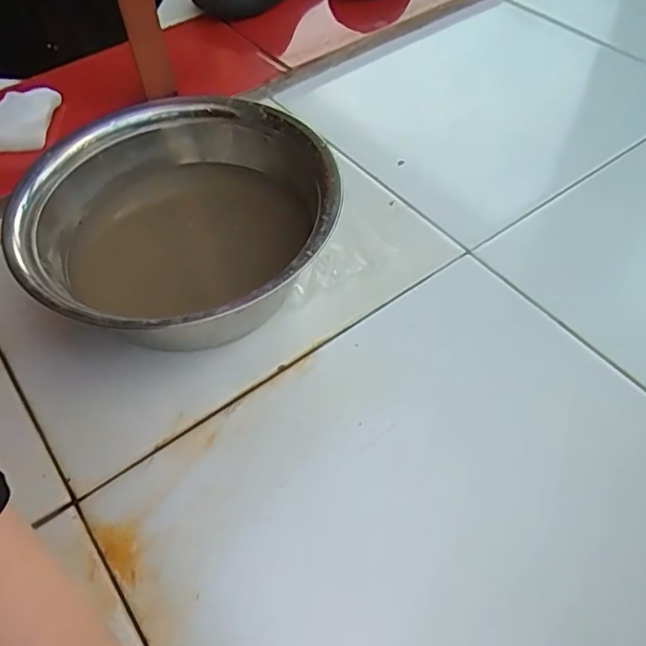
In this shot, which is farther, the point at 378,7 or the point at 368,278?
the point at 378,7

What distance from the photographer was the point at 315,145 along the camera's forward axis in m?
0.52

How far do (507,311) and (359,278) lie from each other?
0.430 ft

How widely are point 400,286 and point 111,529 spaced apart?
308 mm

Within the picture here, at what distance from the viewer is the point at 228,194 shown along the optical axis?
594 millimetres

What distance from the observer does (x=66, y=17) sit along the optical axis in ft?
2.98

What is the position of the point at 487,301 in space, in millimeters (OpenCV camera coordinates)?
(144, -19, 513)

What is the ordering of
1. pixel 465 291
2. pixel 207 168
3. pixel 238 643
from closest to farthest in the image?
pixel 238 643 → pixel 465 291 → pixel 207 168

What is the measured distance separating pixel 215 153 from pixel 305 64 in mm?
225

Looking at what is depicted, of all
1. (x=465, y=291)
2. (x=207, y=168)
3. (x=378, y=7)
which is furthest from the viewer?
(x=378, y=7)

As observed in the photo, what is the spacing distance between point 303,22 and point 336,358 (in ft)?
1.90

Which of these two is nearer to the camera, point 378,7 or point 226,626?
point 226,626

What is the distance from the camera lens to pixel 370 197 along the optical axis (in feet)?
1.95

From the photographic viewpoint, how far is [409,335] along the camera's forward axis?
497 millimetres

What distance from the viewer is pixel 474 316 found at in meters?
0.50

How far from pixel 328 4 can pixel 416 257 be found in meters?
0.48

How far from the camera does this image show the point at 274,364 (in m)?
0.48

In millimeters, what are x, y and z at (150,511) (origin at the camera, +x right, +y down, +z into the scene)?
(-124, 136, 410)

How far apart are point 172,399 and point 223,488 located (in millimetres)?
86

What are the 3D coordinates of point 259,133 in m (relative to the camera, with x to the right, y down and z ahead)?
(-0.060, -0.178, 0.549)

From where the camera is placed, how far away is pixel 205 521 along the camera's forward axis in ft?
1.34

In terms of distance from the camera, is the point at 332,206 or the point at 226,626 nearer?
the point at 226,626

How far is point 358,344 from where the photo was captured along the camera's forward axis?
0.49m
